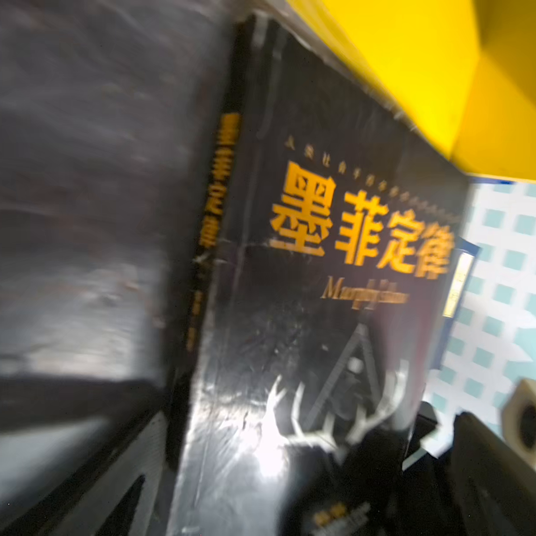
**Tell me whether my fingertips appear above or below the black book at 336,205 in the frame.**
below

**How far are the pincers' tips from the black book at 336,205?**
71 millimeters

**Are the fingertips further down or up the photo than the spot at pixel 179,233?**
down

